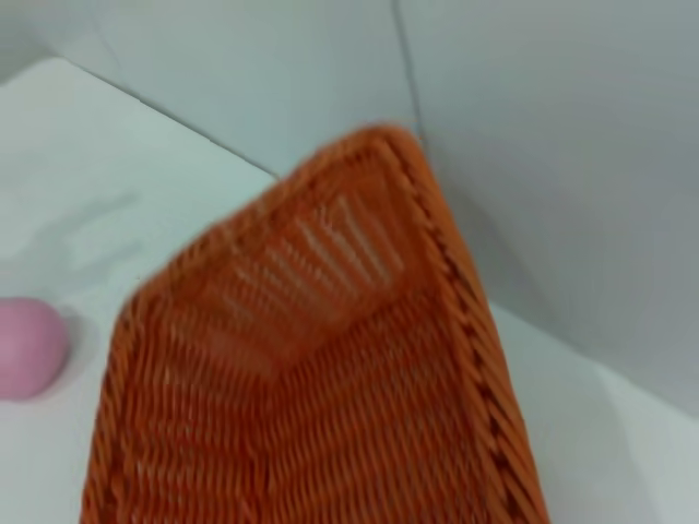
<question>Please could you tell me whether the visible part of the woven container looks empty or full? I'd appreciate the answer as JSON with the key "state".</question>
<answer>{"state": "empty"}</answer>
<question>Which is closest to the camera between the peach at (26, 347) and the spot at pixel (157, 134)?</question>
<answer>The peach at (26, 347)</answer>
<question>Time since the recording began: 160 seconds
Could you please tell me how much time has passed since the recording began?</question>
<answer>160 seconds have passed since the recording began.</answer>
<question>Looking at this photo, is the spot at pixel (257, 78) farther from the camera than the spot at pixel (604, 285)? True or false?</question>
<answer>True</answer>
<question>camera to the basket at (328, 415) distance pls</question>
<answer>36.8 cm</answer>
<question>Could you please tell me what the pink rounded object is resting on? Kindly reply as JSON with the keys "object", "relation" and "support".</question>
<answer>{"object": "pink rounded object", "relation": "on", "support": "white surface"}</answer>
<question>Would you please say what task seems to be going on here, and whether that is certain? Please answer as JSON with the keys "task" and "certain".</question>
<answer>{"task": "possibly putting the pink rounded object into the basket", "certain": false}</answer>
